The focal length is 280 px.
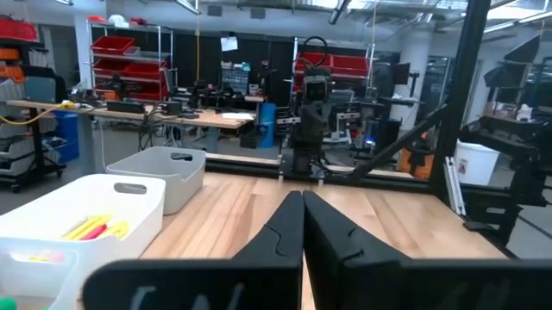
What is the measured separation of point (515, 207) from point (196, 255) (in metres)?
0.810

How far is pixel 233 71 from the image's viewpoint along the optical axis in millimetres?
4363

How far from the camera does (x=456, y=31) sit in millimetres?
4283

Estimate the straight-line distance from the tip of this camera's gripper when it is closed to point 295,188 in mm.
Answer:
599

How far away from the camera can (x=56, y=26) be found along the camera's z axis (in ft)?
13.712

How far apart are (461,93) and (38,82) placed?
2791 mm

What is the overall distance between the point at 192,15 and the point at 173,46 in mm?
653

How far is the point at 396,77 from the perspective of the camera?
368.0cm

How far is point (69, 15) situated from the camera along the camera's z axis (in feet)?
13.815

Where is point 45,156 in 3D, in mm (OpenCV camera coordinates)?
(-2208, -12, 2616)

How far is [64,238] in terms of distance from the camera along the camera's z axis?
406 millimetres

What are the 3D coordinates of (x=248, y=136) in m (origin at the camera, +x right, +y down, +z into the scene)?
(-0.240, -0.171, 2.270)

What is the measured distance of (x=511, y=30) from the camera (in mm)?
4273

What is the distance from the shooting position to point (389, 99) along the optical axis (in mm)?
3603

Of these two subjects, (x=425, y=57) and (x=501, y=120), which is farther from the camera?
(x=425, y=57)

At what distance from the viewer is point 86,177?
45.7 centimetres

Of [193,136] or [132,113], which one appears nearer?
[132,113]

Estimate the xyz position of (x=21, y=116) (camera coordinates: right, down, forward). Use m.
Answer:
(-2.121, -0.338, 2.286)

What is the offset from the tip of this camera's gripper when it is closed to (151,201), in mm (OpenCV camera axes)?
(-224, 54, 360)

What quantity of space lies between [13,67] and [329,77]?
2727 millimetres

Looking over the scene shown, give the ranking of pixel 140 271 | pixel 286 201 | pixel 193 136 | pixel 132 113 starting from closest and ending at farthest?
pixel 140 271 < pixel 286 201 < pixel 132 113 < pixel 193 136

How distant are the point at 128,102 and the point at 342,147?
272.4 centimetres

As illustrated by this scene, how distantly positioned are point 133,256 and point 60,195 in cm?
14.5

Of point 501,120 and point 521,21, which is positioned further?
point 521,21

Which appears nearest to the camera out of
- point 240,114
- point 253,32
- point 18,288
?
point 18,288

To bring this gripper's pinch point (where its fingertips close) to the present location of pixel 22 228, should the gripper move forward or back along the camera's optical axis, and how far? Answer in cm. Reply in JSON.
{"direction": "forward", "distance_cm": 23.8}

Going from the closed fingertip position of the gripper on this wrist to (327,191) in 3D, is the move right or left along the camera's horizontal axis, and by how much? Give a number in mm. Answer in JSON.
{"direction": "right", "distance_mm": 113}
